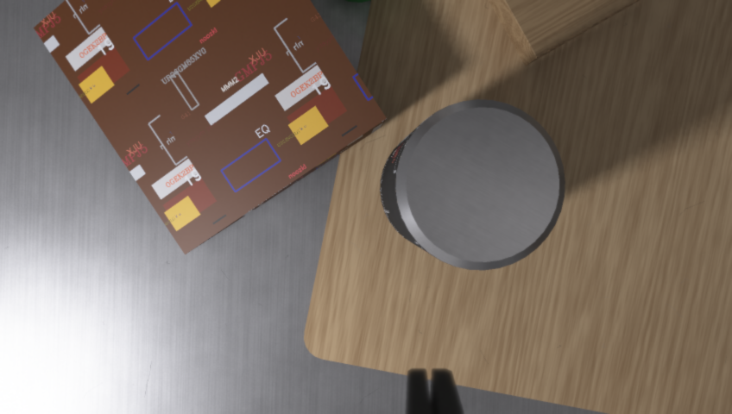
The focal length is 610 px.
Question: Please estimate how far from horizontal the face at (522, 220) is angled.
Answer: 0 degrees.

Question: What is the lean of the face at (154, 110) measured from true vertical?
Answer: 74 degrees.

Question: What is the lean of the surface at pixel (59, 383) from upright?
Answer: 90 degrees.

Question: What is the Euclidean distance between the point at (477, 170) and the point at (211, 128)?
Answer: 16.4 centimeters.

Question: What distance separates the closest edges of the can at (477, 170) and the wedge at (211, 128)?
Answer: 1.4 centimeters.

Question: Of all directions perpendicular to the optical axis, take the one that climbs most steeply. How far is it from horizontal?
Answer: 3 degrees.

